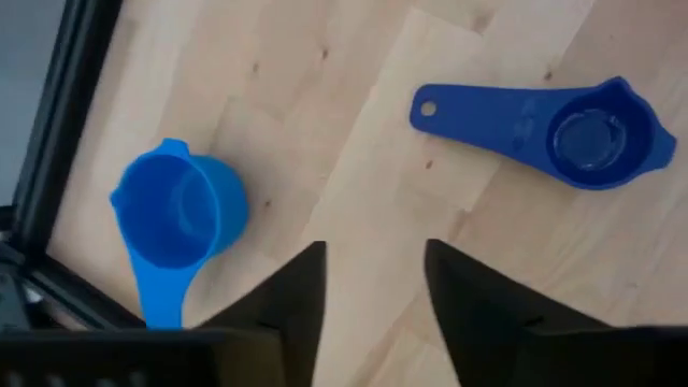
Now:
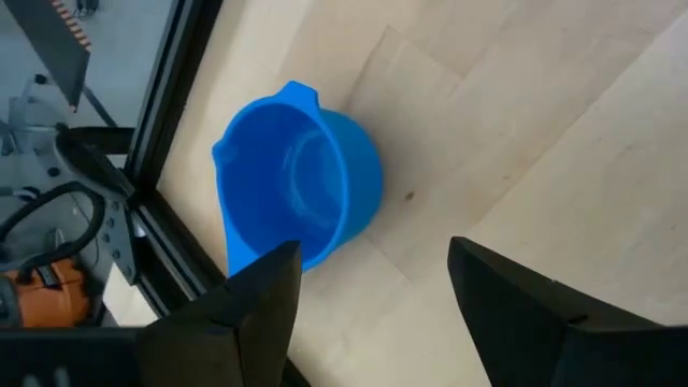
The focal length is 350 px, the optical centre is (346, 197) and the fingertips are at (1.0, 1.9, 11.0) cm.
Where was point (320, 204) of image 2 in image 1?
[202, 224]
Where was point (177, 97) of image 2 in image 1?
[62, 166]
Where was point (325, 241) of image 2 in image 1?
[204, 250]
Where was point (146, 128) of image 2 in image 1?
[32, 200]
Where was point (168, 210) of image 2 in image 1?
[63, 269]
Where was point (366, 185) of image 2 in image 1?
[233, 199]
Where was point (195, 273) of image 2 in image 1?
[104, 317]
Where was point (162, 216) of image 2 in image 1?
[60, 275]
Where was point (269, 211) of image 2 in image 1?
[165, 237]
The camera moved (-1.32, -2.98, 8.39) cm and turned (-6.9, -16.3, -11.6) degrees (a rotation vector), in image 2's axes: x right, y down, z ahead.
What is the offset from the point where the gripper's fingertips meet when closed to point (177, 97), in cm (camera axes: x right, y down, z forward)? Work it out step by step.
Match in image 1: (62, 166)
Lens distortion: small, but the shift is too small to rely on once the turn is undone
Depth by eye ≈ 25.3 cm
Right of the camera = (x - centre x) * depth / focal length = (177 - 346) * 25.3 / 350 = -12.2 cm
Down from the camera = (y - centre y) * depth / focal length = (97 - 197) * 25.3 / 350 = -7.2 cm
Offset = (right, down, depth) - fingertips = (-12.2, -7.2, 25.3) - (1.0, 1.9, 11.0) = (-13.2, -9.1, 14.3) cm
Would closing now pinch that exact spot? no
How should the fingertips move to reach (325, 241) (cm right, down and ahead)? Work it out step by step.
Match in image 1: (204, 250)
Lens distortion: small
With the camera's turn undone = (204, 250) rotated by (6.9, 16.3, 11.6) degrees = (308, 188)
Shift in y = 188 - 241 = -53 px
Pixels from centre = 188 - 197 = -9 px
Depth = (focal length * move down - pixels from centre * move ahead) / shift = (350 * (-2.98) - (-9) * 8.39) / (-53) = (-1043 - (-75.51)) / (-53) = -967.49 / (-53) = 18.3 cm
Right of the camera = (x - centre x) * depth / focal length = (325 - 346) * 18.3 / 350 = -1.1 cm
Down from the camera = (y - centre y) * depth / focal length = (241 - 197) * 18.3 / 350 = 2.3 cm
Offset = (right, down, depth) - fingertips = (-1.1, 2.3, 18.3) - (1.0, 1.9, 11.0) = (-2.1, 0.4, 7.3) cm
Would closing now pinch that exact spot? no
